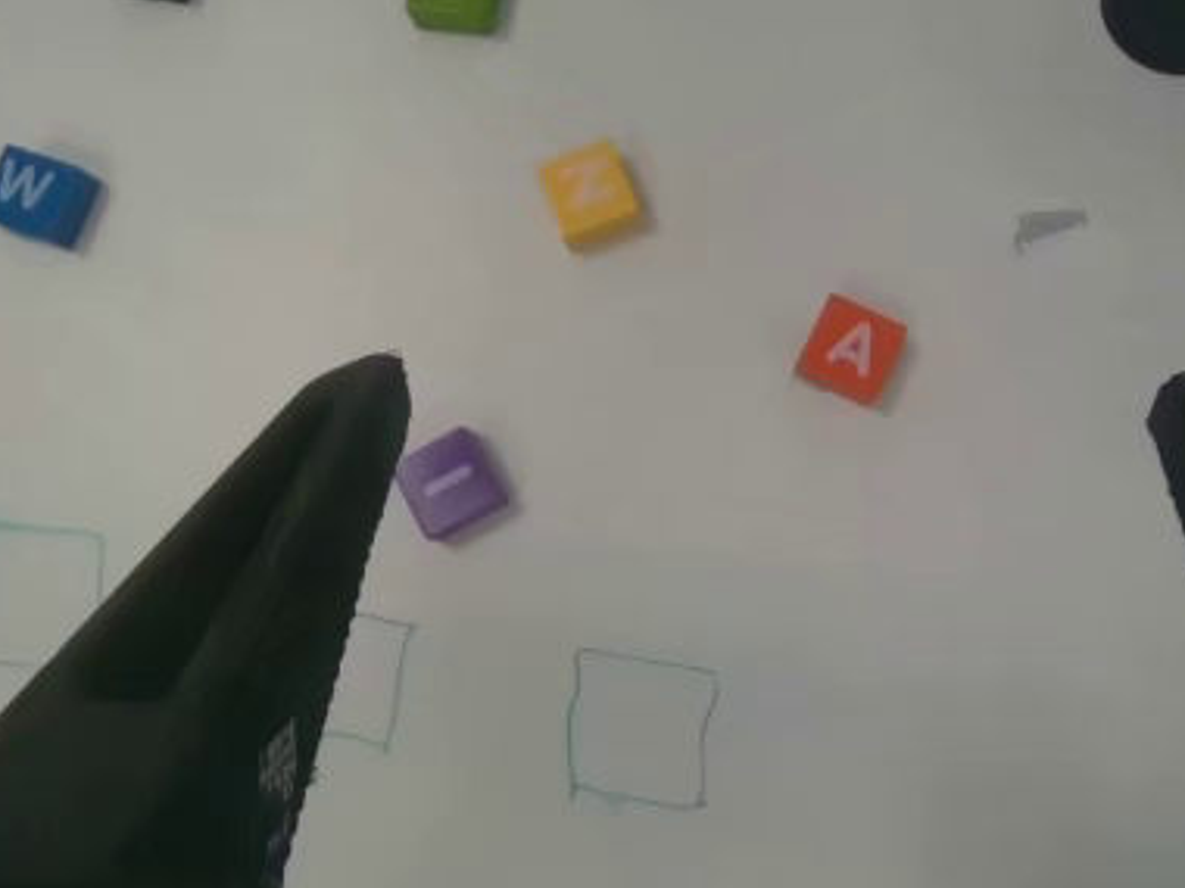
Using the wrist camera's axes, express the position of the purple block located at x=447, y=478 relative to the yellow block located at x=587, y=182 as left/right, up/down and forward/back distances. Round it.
left by 5 cm, then down by 11 cm, then back by 1 cm
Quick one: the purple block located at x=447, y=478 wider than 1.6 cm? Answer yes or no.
yes
